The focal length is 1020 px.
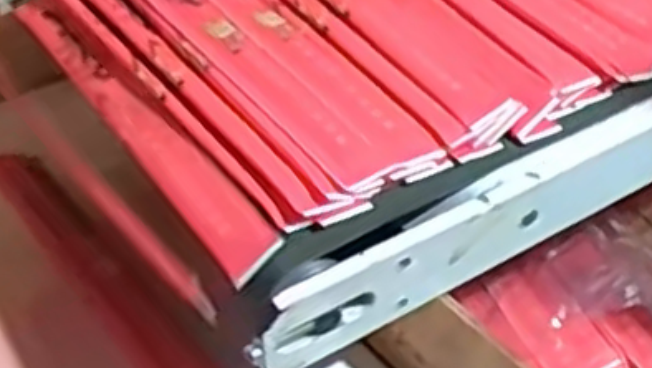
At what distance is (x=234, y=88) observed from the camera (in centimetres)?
59.0

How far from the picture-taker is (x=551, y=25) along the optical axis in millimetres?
631

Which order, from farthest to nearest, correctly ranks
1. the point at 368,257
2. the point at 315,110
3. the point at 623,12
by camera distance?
the point at 623,12
the point at 315,110
the point at 368,257

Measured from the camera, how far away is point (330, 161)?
0.541 meters

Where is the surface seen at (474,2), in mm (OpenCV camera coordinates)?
(94, -115, 639)

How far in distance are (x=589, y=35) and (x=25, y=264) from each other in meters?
0.474

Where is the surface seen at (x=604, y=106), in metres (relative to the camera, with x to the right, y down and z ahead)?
(0.165, -0.045, 0.586)

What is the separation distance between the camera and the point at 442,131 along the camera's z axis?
1.835 ft

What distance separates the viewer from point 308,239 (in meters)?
0.516

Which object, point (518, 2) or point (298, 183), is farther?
point (518, 2)

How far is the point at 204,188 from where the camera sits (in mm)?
555

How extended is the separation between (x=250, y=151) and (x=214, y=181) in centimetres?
2.5

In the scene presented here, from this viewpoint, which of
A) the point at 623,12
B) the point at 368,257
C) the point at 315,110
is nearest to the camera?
the point at 368,257

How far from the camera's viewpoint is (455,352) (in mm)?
584

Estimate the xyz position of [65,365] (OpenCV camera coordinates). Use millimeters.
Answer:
(-205, 145, 872)

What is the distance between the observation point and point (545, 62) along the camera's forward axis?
0.597 meters

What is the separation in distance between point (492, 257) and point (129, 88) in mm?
232

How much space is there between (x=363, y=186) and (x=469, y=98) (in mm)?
94

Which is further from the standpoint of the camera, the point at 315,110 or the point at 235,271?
the point at 315,110

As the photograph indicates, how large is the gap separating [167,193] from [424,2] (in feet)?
0.658

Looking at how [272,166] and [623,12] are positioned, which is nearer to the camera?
[272,166]

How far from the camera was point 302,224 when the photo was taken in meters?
0.516

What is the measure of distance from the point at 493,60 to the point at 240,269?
198 millimetres
